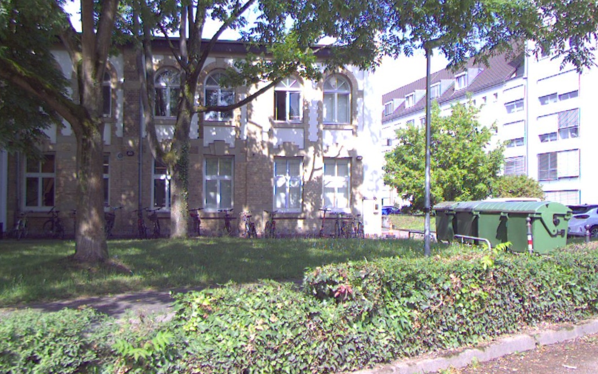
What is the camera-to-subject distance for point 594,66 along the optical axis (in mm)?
6960

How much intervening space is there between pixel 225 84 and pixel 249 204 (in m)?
4.96

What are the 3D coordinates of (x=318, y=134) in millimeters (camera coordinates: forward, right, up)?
(23410, 773, 2139)

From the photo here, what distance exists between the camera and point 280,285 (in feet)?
25.5

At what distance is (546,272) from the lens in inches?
238

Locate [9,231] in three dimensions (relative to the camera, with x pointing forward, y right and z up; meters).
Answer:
(19.33, -10.63, -1.58)

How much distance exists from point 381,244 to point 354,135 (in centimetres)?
1028

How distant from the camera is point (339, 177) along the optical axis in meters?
24.3

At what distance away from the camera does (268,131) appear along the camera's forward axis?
22871mm

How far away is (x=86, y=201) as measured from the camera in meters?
21.4

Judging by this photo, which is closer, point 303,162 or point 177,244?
point 177,244

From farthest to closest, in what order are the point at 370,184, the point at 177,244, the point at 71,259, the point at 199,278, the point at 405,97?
1. the point at 405,97
2. the point at 370,184
3. the point at 177,244
4. the point at 71,259
5. the point at 199,278

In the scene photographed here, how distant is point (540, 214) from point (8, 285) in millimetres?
11784

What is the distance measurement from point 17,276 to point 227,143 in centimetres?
1492

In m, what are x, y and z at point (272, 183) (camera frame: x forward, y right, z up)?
(22.92, -1.13, 0.15)

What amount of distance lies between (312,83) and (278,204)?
5165 millimetres

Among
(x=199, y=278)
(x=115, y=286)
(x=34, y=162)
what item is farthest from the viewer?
(x=34, y=162)

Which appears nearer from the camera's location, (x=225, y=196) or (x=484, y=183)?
(x=225, y=196)

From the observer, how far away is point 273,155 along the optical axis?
23021mm

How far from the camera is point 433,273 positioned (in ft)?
16.4

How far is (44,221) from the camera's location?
69.0 ft

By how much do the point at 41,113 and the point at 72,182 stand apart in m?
6.04

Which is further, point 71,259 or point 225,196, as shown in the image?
point 225,196
